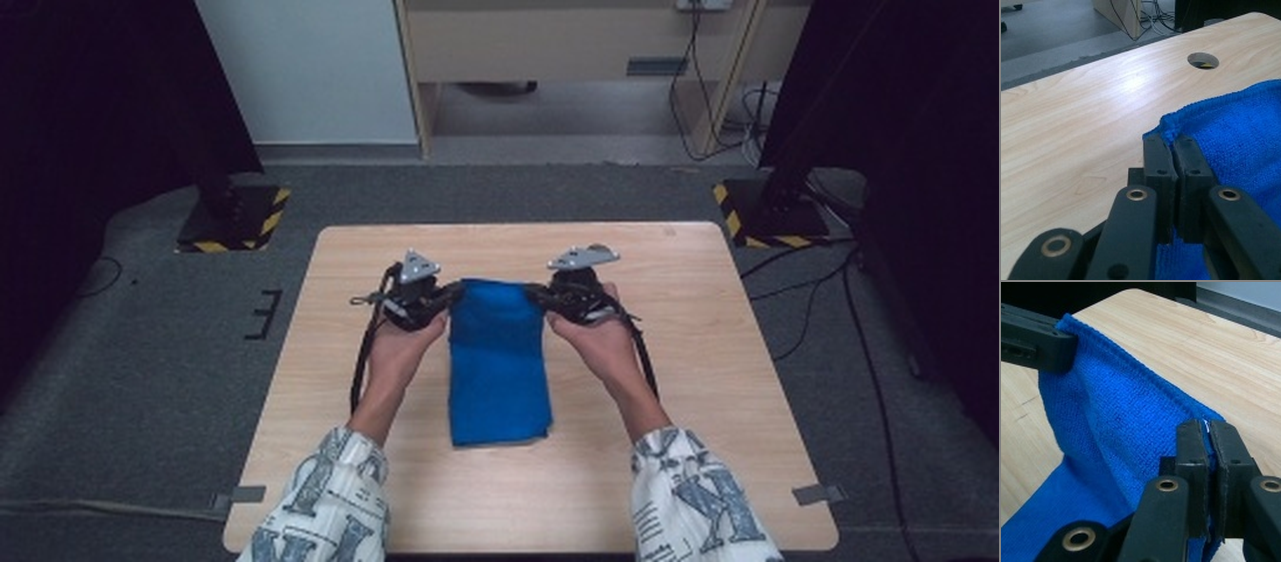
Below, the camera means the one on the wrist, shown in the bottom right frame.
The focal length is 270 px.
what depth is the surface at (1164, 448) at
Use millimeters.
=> Somewhere near 103 mm.
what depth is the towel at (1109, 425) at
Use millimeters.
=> Somewhere near 127 mm.
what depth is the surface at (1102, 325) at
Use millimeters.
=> Somewhere near 439 mm.
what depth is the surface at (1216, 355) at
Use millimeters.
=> Somewhere near 335 mm.
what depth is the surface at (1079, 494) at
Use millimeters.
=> Somewhere near 222 mm.
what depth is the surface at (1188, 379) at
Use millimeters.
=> Somewhere near 315 mm.
